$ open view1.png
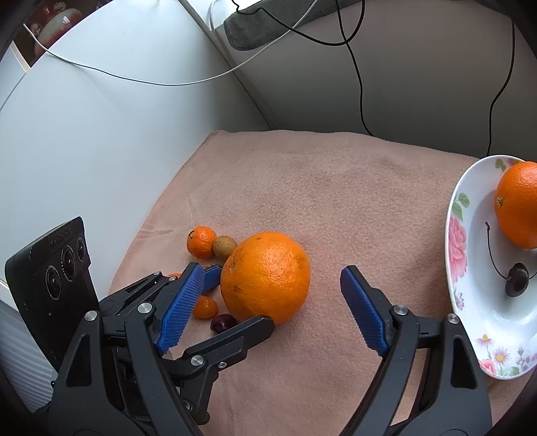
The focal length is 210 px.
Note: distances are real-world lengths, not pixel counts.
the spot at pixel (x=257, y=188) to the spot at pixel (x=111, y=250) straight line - 28.2 centimetres
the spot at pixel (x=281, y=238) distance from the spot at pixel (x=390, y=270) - 8.6 centimetres
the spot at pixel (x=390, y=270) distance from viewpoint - 13.2 centimetres
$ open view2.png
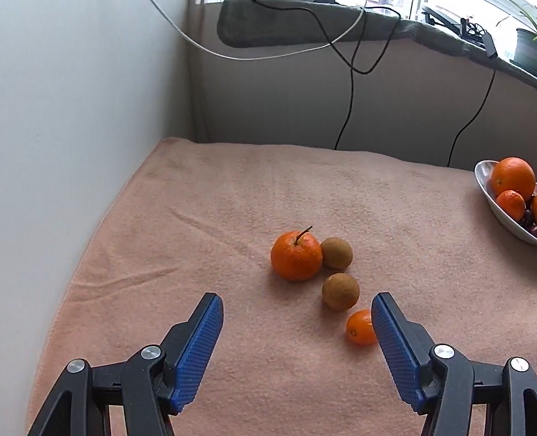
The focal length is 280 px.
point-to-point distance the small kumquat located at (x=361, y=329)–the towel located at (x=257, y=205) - 14.9 centimetres
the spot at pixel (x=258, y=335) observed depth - 16.7 centimetres
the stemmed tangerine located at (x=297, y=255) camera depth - 18.7 centimetres
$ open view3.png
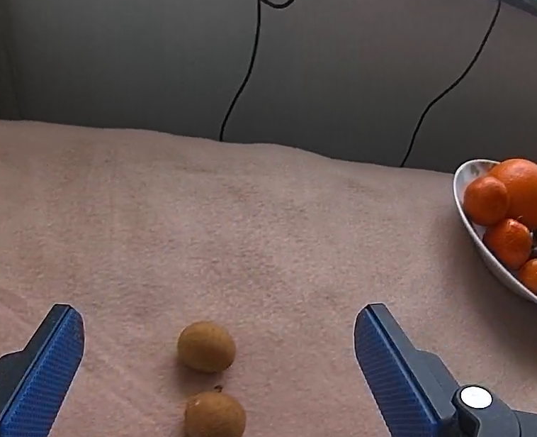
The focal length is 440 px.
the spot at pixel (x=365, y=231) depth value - 30.4 centimetres
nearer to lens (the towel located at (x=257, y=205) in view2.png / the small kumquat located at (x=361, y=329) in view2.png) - The small kumquat
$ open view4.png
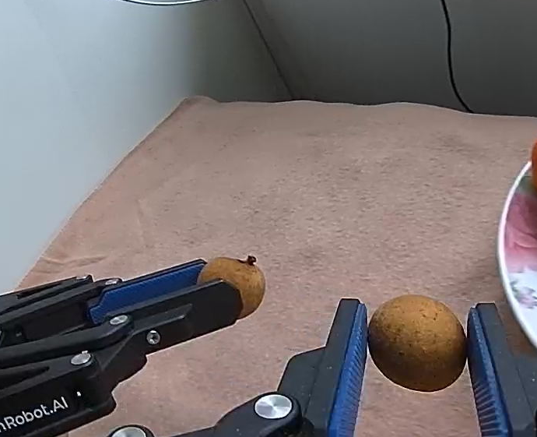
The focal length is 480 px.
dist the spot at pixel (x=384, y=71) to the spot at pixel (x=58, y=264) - 39.2 centimetres
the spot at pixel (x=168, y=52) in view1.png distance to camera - 26.1 centimetres
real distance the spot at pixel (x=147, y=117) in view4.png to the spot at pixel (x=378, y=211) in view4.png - 31.8 centimetres
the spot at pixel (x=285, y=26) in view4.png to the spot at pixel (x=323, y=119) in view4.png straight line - 23.3 centimetres
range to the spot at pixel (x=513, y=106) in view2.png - 36.7 centimetres
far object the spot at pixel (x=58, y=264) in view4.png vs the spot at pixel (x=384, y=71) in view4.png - The spot at pixel (x=384, y=71) in view4.png
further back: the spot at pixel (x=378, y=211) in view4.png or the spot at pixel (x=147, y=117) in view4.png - The spot at pixel (x=147, y=117) in view4.png
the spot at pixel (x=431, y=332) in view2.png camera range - 16.2 centimetres
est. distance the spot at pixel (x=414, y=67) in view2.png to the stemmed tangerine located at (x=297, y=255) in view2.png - 39.6 centimetres
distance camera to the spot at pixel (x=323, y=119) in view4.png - 37.5 centimetres
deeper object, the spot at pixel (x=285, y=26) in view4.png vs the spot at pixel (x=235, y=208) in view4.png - The spot at pixel (x=285, y=26) in view4.png
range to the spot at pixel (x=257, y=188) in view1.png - 24.3 centimetres
